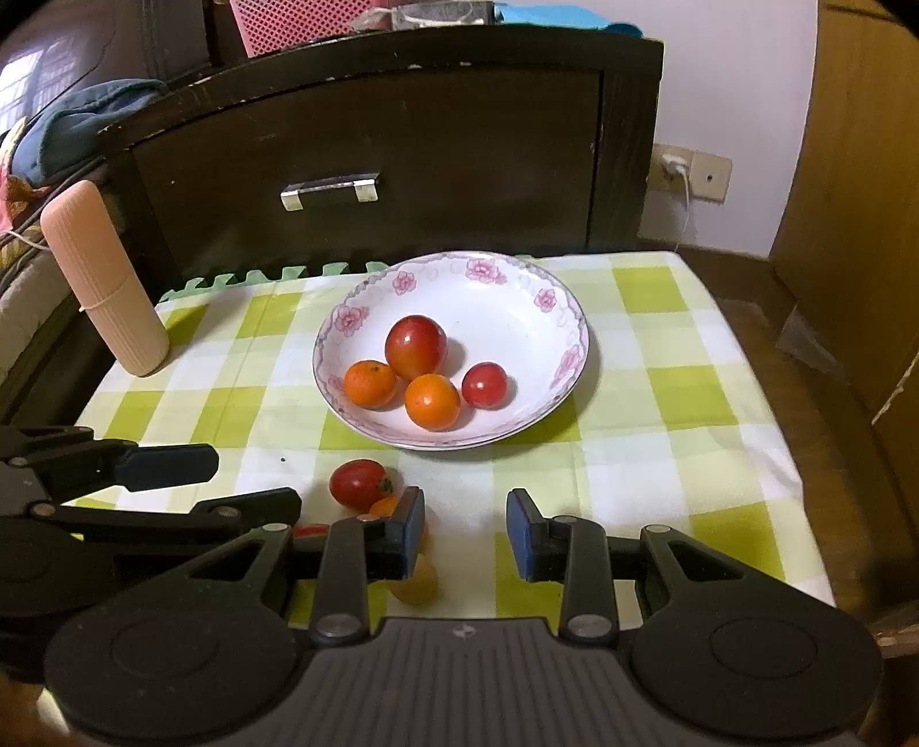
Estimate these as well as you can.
Would panning the wrist camera slightly right bring the tan cylinder near 142,341 nearer the image centre?
a) yes
b) no
b

If the tan cylinder near 142,341 is nudged a bit to the right in the camera view, does the horizontal gap between it and the large tomato near 416,341 shrink?
a) no
b) yes
b

